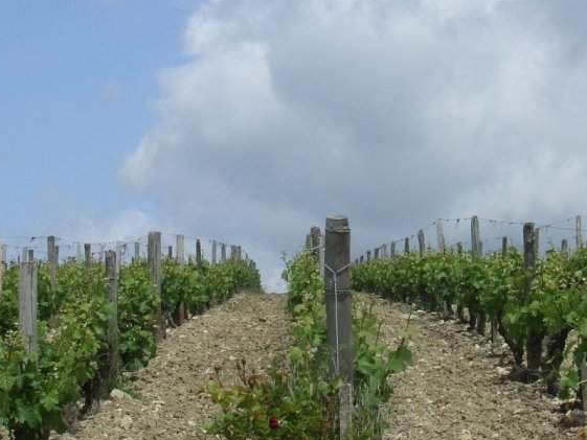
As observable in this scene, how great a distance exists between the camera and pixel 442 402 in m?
9.69

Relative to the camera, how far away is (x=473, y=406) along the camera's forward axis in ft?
31.3

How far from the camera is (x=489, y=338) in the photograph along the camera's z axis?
1466 cm

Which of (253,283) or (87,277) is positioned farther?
(253,283)

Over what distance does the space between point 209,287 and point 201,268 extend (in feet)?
4.49

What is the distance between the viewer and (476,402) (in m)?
9.73

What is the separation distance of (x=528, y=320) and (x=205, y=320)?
9374 mm

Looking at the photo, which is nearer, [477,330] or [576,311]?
[576,311]

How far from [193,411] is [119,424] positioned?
0.90m

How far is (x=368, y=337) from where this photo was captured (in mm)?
8410

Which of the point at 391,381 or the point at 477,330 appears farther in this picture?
the point at 477,330

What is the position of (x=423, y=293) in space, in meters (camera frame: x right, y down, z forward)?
(2.76, 1.56, 21.28)

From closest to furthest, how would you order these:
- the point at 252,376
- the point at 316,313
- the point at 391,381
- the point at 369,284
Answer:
1. the point at 252,376
2. the point at 316,313
3. the point at 391,381
4. the point at 369,284

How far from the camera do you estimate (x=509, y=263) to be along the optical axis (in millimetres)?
13576

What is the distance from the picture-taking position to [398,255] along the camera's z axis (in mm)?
28095

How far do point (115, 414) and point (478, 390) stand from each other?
3.80m

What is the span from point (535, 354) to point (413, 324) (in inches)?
287

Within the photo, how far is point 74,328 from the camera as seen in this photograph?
9094mm

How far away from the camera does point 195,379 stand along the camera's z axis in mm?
11365

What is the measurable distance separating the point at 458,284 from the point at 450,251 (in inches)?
153

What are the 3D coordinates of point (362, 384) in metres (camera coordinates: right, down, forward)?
(0.53, 1.27, 7.70)

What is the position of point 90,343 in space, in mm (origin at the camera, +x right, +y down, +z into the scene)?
(-1845, 1123, 9085)

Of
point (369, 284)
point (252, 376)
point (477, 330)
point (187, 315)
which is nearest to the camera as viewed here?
point (252, 376)
